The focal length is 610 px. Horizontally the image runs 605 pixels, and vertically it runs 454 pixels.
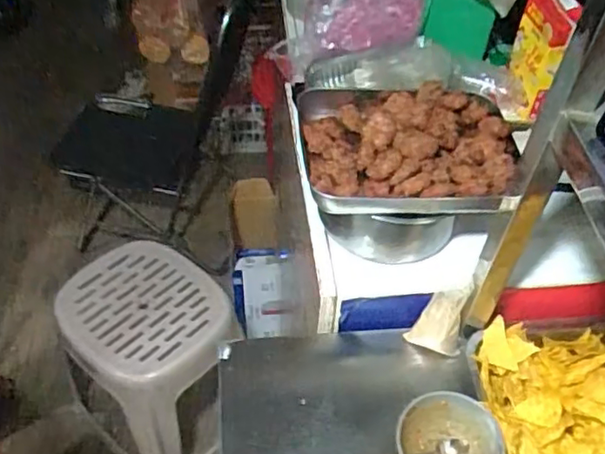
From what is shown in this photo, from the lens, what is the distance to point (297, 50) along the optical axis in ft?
3.234

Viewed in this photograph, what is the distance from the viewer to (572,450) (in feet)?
2.111

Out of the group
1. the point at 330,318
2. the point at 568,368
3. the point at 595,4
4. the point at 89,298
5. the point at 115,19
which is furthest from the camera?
the point at 115,19

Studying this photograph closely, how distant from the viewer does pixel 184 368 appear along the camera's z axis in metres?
1.122

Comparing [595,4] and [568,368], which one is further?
[568,368]

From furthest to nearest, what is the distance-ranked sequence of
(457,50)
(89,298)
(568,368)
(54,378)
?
(54,378) → (89,298) → (457,50) → (568,368)

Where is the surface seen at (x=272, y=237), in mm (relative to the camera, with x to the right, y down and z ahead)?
(-86, 32, 1770)

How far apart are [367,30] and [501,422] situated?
1.913ft

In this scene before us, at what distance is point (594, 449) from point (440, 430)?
16.7 cm

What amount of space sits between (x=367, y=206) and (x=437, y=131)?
0.128 m

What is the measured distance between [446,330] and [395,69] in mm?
334

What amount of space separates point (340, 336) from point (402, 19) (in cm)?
50.7

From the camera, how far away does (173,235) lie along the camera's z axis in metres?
1.879

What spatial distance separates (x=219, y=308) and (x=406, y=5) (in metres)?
0.654

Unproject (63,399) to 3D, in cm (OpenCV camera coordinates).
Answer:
(-63.2, 46.0, 163.2)

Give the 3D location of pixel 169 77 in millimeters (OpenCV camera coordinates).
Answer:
(-446, -498, 2139)

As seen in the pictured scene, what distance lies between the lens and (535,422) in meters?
0.657

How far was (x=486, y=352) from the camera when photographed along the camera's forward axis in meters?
0.732

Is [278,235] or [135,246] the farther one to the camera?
[278,235]

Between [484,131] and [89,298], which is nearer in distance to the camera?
[484,131]

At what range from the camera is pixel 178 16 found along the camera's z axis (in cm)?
129.5

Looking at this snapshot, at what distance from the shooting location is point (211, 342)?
1.161 meters

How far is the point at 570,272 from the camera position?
0.780 meters
